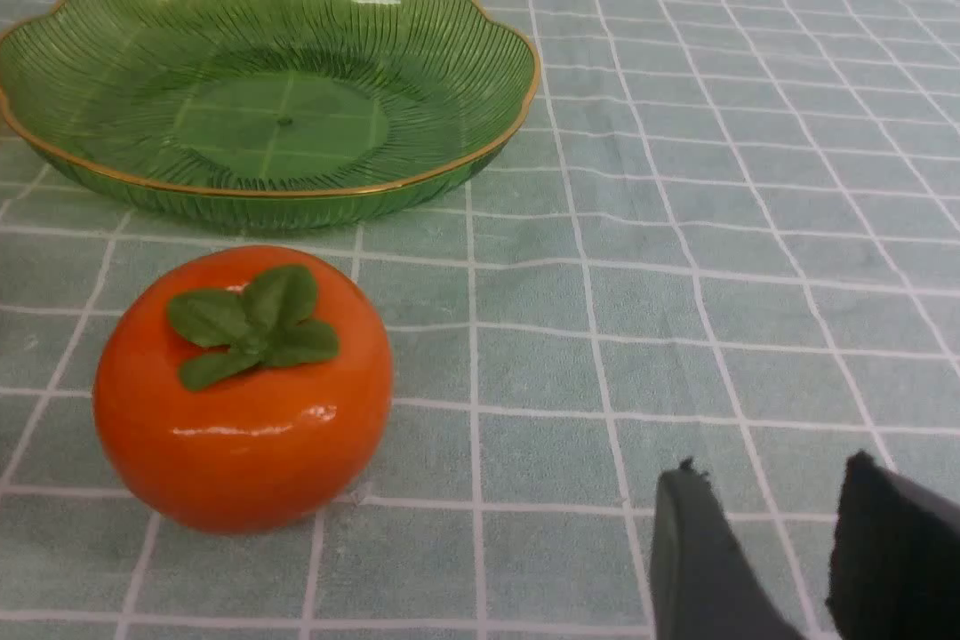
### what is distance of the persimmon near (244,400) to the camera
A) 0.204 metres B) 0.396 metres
A

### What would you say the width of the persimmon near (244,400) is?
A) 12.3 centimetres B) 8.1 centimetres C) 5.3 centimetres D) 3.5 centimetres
B

